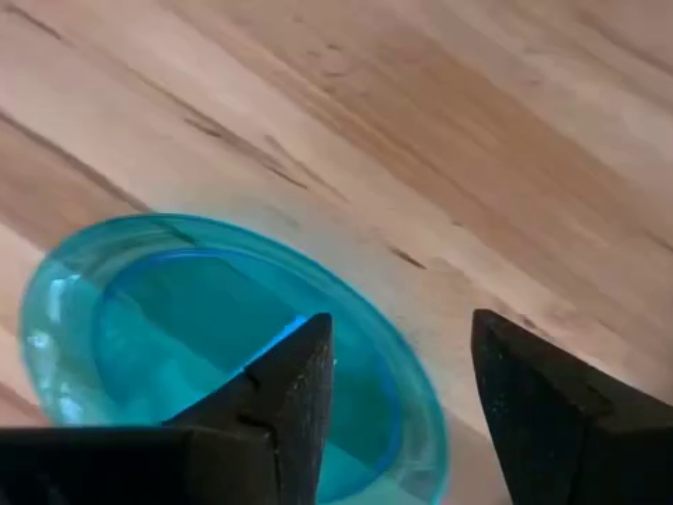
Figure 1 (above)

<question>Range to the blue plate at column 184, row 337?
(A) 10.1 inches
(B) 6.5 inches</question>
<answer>B</answer>
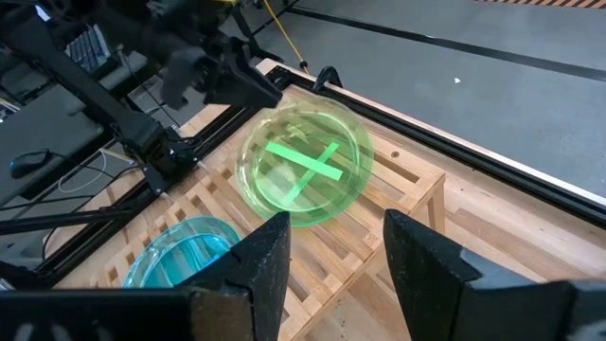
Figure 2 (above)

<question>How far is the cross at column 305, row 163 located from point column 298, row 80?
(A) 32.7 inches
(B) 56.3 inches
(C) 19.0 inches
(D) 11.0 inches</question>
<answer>C</answer>
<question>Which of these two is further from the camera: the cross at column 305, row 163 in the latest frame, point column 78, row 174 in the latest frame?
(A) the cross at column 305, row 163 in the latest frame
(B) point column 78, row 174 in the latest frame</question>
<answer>B</answer>
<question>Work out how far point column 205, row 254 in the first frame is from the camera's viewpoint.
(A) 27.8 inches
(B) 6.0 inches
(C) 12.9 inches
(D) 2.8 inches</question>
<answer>B</answer>
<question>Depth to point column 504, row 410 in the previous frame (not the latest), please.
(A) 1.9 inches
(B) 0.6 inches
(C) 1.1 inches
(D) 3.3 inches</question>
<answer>D</answer>
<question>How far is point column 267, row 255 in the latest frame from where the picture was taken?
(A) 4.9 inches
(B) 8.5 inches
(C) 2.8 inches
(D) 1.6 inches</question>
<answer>C</answer>
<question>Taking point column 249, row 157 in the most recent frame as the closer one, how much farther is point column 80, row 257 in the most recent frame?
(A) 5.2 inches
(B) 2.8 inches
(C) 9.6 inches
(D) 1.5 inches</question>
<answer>C</answer>
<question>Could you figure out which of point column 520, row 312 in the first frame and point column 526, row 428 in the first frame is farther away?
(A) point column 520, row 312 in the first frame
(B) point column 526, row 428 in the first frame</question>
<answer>A</answer>
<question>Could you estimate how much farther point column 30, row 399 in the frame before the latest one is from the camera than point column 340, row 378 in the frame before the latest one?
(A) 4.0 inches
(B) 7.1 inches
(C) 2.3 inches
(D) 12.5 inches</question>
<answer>C</answer>
